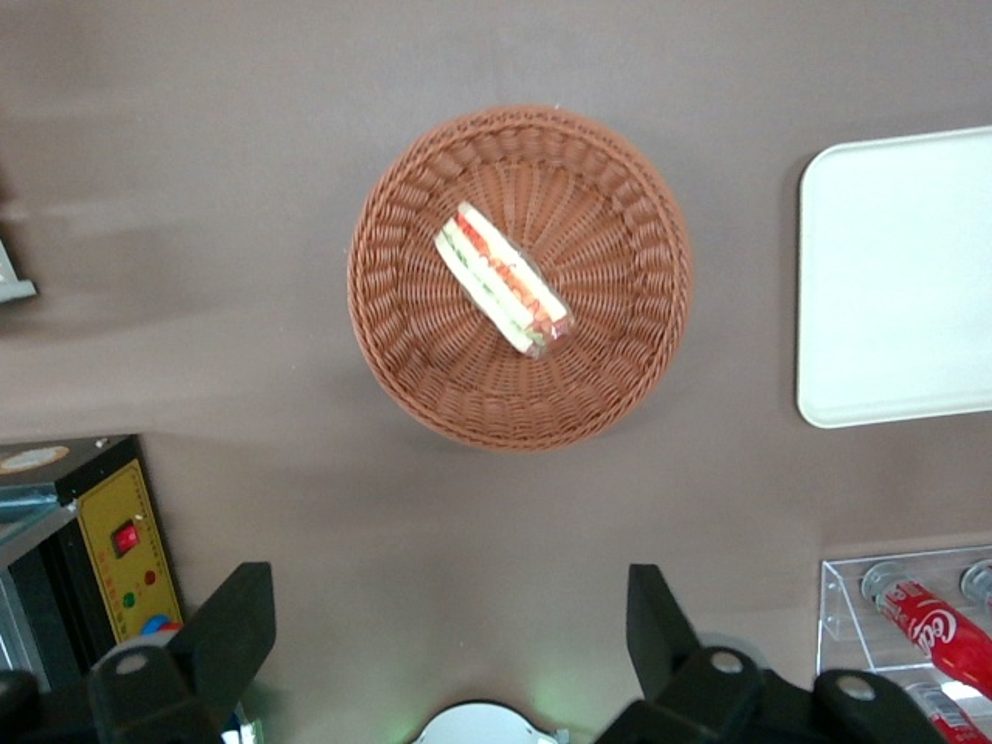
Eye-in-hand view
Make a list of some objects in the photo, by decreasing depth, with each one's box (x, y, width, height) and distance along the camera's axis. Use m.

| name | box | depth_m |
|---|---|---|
| clear plastic container | [817, 546, 175, 190] | 0.664 |
| white tray | [797, 127, 195, 301] | 0.571 |
| brown wicker basket | [349, 107, 342, 344] | 0.539 |
| red Coca-Cola bottle | [862, 561, 130, 138] | 0.518 |
| wrapped sandwich | [436, 203, 138, 155] | 0.476 |

